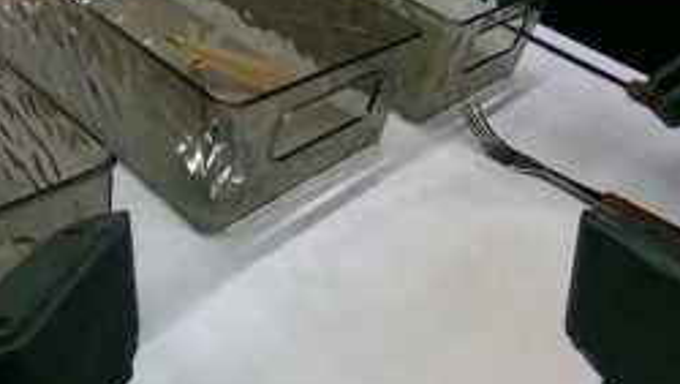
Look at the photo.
Quick one: the surface at (126, 23) or the surface at (140, 47), which is farther out from the camera?
Answer: The surface at (126, 23)
What distance is the surface at (431, 317) from the camera at?
Answer: ~11 in
distance camera the surface at (534, 349)
Answer: ~11 in
Looking at this photo, would you say the surface at (626, 151) is nearer to the camera than the surface at (123, 58)? Answer yes or no.
Answer: No
Quick one: depth of the surface at (477, 371)?
Answer: ~10 in
Please give distance of the surface at (140, 47) from the surface at (534, 349).
Answer: ~9 in
